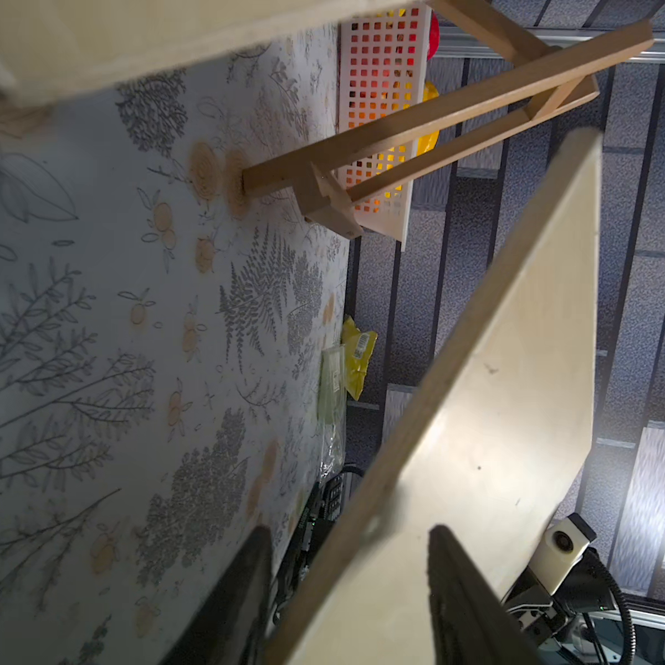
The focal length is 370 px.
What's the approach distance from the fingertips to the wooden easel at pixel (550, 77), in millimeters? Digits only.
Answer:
199
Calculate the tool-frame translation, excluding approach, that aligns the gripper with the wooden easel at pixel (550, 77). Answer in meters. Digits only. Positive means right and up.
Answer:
[0.120, 0.113]
